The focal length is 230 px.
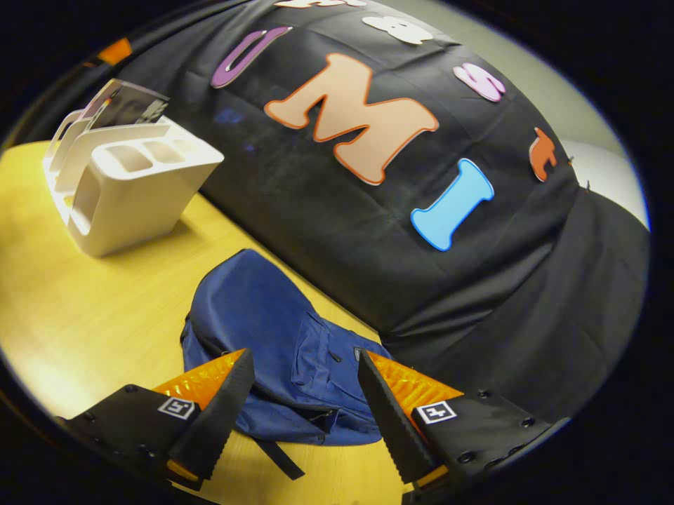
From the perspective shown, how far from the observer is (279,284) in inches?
13.35

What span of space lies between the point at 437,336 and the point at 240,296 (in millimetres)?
766

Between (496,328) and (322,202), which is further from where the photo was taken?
(496,328)

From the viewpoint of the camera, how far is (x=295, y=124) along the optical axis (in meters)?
0.477

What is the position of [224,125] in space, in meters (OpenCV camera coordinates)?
(-0.301, -0.407, 0.473)

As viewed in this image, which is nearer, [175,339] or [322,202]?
[175,339]

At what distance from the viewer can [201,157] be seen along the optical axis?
293mm

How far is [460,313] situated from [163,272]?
2.849 ft

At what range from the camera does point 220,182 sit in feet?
1.796

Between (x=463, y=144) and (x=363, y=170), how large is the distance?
1.065 feet

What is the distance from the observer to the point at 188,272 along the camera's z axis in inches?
12.11

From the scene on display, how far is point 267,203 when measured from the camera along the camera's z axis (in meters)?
0.571

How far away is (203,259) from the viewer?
0.365 metres

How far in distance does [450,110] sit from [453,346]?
3.162ft

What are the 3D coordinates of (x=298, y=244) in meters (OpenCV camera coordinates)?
(-0.107, -0.026, 0.614)

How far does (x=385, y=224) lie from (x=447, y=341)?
1.993ft

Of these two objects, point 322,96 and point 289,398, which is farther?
point 322,96

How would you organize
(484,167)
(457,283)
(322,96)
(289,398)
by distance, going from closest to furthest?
(289,398), (322,96), (484,167), (457,283)

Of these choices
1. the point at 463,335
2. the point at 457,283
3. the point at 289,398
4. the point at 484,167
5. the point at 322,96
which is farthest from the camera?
the point at 463,335

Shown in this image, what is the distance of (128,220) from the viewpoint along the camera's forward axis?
0.643 feet

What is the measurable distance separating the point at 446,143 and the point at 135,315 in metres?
0.766

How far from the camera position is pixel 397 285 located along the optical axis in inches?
25.99

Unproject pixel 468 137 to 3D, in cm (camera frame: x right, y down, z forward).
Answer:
(39.4, -38.1, 48.9)
